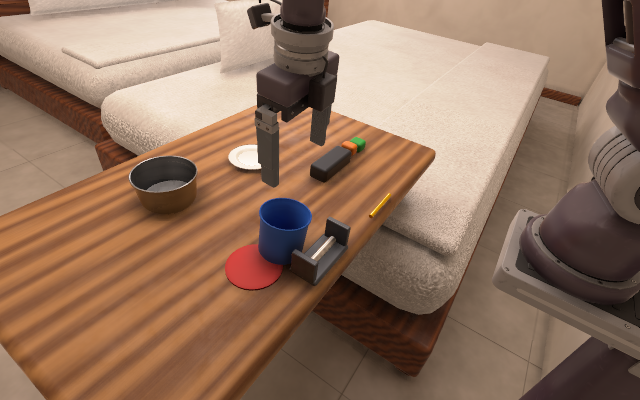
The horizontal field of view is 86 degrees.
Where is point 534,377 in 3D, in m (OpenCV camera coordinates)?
(0.829, 0.686, 1.321)

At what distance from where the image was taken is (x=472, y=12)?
3847 millimetres

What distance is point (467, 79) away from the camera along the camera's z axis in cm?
221.0

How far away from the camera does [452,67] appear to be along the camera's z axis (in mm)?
2517

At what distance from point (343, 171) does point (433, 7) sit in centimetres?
404.6

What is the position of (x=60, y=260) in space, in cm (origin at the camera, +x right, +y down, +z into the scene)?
(-45.1, 10.5, 59.4)

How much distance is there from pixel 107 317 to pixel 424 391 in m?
1.13

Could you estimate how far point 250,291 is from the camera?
58.3cm

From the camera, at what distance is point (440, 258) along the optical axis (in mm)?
1046

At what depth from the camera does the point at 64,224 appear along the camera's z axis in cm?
65.8

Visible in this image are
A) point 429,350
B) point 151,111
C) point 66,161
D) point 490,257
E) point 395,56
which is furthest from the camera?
point 395,56

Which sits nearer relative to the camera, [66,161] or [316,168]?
[316,168]

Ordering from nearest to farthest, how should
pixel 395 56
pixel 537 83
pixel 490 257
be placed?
pixel 490 257
pixel 537 83
pixel 395 56

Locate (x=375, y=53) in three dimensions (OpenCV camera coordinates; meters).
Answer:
(0.422, -1.115, 2.601)

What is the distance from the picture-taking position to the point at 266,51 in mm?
2088

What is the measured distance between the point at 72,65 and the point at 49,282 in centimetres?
197.2

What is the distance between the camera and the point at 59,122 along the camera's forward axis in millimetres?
2413

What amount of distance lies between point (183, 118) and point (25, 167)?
121.9 centimetres

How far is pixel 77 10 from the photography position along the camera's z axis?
2.67 meters

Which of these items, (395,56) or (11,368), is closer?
(11,368)

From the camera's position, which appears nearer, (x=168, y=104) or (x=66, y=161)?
(x=168, y=104)

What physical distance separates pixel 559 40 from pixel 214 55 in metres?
3.47

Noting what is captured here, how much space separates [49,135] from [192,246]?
2.31 m
